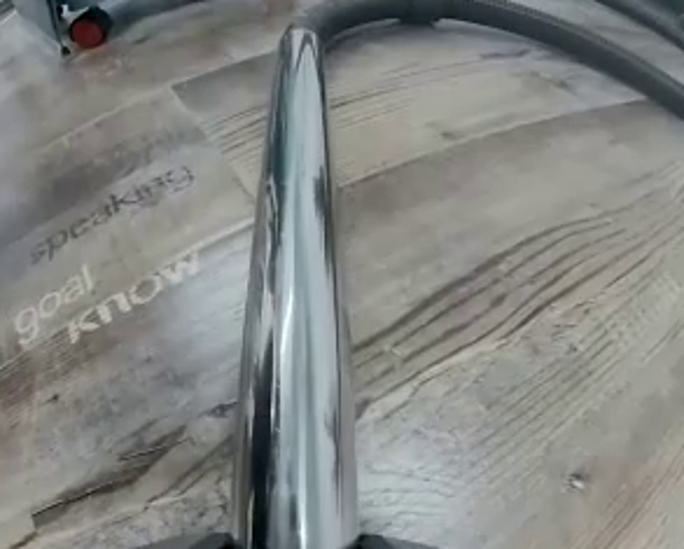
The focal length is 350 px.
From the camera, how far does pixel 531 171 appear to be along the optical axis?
25.4cm

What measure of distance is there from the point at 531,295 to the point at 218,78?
1.001 ft

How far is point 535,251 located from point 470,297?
2.39 inches

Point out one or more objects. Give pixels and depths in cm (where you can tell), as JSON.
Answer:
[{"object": "dark hose", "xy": [603, 52]}, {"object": "plank floor", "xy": [603, 393], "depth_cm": 16.1}]

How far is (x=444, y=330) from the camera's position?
0.581ft

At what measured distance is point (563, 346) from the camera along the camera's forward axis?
0.18 meters

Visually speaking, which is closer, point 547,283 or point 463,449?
point 463,449

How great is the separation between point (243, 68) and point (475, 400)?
330mm

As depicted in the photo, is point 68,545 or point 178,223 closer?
point 68,545

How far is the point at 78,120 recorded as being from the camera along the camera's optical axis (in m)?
0.28

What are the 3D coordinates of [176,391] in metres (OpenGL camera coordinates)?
(-0.078, -0.053, -0.148)

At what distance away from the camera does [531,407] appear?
15.5 centimetres

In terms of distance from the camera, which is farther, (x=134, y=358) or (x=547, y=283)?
(x=547, y=283)

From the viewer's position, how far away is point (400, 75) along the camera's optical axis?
1.027ft

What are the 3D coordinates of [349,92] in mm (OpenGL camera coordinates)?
(8, 150, -291)

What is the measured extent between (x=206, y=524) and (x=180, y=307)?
0.359 ft

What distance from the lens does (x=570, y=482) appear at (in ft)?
0.44

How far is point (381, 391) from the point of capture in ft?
0.51
